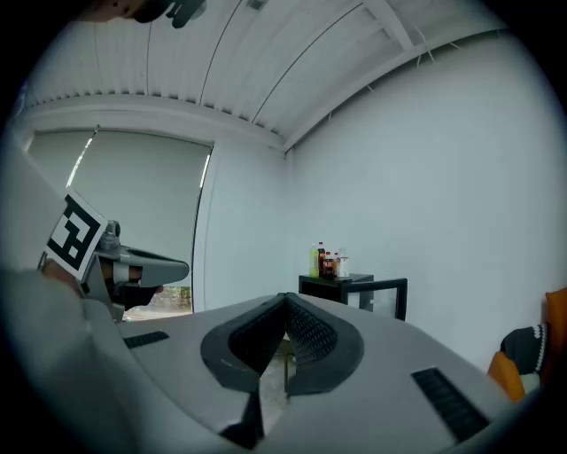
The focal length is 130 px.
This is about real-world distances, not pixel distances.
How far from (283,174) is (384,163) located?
4.236 ft

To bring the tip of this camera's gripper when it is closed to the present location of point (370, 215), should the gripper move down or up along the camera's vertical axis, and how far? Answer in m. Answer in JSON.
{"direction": "up", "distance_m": 0.138}

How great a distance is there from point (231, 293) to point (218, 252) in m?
0.431

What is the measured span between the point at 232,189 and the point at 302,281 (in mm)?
1172

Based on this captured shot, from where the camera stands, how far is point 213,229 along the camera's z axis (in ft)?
3.985

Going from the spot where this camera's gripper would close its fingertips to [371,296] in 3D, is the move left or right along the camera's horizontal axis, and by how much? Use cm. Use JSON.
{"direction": "right", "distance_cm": 46.9}

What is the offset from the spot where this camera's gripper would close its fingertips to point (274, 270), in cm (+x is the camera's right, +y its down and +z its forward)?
(-11.5, 44.0, 136.1)

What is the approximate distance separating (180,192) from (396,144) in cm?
203.4

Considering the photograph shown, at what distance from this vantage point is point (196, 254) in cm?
109.5

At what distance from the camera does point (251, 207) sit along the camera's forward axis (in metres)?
1.471

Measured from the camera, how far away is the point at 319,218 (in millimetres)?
1327

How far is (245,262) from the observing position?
4.338 feet

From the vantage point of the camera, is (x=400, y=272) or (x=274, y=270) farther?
(x=274, y=270)

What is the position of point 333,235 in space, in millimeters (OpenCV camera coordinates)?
(436, 81, 1162)

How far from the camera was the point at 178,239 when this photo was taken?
1.120 metres

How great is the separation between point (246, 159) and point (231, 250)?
1.129m

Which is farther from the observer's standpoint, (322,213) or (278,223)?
(278,223)

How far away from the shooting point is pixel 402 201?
71.8 cm

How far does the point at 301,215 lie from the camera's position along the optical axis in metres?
1.547

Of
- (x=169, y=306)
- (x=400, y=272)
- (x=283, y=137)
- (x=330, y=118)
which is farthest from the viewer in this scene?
(x=283, y=137)

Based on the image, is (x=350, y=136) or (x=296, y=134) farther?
(x=296, y=134)

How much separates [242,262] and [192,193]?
35.71 inches

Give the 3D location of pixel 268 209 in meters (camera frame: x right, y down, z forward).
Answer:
(-0.193, -0.200, 1.585)

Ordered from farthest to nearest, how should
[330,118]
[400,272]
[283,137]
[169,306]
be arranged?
[283,137] → [330,118] → [169,306] → [400,272]

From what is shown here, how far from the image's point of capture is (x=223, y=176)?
4.462 ft

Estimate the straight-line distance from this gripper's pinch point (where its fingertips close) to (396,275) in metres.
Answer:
0.965

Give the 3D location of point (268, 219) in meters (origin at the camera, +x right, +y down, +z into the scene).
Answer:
(-0.190, -0.081, 1.559)
